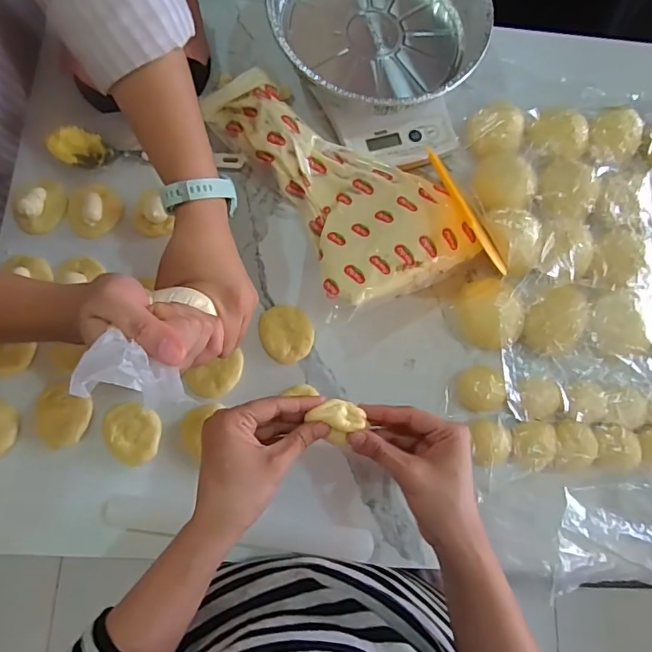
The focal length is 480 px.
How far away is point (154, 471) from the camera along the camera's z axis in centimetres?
43.9

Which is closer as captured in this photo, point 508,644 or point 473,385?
point 508,644

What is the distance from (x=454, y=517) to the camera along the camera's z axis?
331mm

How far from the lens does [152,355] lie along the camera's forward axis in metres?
0.273

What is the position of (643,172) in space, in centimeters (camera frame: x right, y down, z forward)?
(33.1, -16.0, 50.5)

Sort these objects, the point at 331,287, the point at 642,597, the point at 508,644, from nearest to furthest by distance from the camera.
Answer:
the point at 508,644 → the point at 331,287 → the point at 642,597

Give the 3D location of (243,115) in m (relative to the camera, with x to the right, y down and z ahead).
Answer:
(-0.084, -0.215, 0.494)

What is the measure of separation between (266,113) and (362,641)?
1.488 ft

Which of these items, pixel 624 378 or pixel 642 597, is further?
pixel 642 597

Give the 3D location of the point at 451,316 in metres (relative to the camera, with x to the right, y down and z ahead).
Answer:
(0.125, -0.009, 0.485)

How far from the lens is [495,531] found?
1.367 ft

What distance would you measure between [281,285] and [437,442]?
0.219 metres

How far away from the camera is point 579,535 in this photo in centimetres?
38.8

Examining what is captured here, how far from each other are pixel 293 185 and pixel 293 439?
264 mm

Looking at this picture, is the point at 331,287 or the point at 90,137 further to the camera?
the point at 90,137

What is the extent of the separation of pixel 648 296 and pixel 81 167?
0.570 meters

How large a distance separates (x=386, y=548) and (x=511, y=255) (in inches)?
11.57

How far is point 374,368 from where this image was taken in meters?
0.474

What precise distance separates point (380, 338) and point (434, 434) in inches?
5.52

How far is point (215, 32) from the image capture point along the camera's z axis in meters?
0.535

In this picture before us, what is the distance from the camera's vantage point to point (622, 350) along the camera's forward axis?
453 mm

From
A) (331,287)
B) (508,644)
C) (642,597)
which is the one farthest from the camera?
(642,597)

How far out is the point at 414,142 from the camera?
509mm
